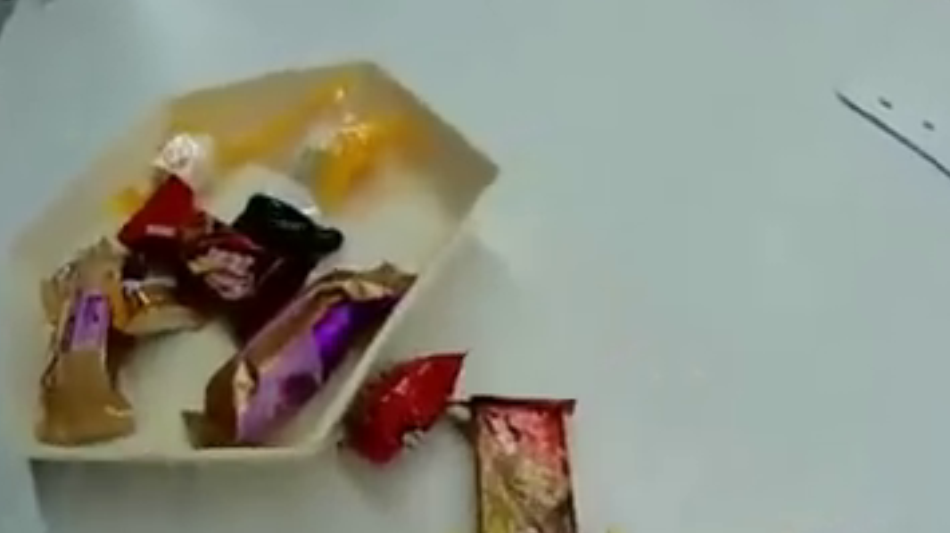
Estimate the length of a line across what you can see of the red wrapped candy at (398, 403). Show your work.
Physical size: about 4.1 cm
Edge pixels: (353, 449), (451, 351)
Size in pixels = sqrt((451 - 353)^2 + (449 - 351)^2) = 139 px
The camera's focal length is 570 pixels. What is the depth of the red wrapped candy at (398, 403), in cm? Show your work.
Depth = focal length * physical size / size in pixels = 570 * 4.1 / 139 = 16.8 cm
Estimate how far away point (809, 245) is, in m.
0.223
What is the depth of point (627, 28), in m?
0.343
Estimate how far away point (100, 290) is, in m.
0.163
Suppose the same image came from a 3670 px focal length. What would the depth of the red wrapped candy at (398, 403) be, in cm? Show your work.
Depth = focal length * physical size / size in pixels = 3670 * 4.1 / 139 = 108.3 cm
